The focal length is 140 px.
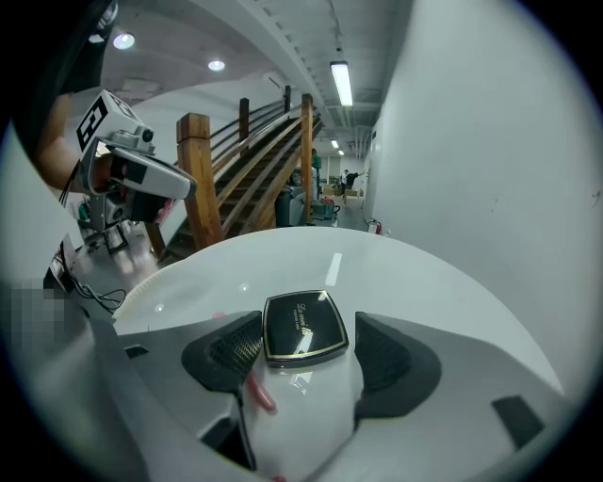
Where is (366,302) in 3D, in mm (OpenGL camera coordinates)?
(75, -73, -161)

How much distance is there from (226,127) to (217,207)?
2.601 meters

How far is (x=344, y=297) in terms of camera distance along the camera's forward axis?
0.172m

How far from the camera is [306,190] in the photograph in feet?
8.579

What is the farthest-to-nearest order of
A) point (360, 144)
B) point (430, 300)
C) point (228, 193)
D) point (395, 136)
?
1. point (360, 144)
2. point (395, 136)
3. point (228, 193)
4. point (430, 300)

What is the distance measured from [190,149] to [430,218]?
1296mm

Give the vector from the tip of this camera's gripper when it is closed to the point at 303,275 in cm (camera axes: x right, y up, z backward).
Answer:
(0.4, 1.0, -8.7)

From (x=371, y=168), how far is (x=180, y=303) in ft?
10.983

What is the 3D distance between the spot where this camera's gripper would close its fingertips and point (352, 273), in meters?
0.133

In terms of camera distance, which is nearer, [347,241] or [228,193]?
[347,241]

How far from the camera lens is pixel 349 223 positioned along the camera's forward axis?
2.982m

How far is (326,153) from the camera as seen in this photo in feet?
13.189

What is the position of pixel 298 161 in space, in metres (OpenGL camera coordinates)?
(-0.139, 1.467, -2.324)

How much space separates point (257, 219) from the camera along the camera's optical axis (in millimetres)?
1581

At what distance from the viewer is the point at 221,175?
7.444ft

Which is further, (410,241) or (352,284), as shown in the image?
(410,241)

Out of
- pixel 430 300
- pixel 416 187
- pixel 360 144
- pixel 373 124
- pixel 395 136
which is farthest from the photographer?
pixel 360 144

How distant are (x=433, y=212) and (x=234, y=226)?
1.638 m

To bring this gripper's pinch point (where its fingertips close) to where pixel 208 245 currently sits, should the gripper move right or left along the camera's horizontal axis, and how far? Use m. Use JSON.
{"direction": "left", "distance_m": 0.644}

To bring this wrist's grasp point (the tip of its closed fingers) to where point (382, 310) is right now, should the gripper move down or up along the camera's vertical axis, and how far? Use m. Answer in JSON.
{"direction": "down", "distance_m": 0.026}

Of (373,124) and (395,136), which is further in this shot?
(373,124)

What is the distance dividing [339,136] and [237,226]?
419.4 cm

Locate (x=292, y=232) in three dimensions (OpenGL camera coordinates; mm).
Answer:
(-33, 29, -349)

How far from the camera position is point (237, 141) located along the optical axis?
2524 mm

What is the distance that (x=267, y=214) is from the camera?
1.747m

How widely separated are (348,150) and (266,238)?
4742 mm

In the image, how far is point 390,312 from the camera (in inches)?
5.71
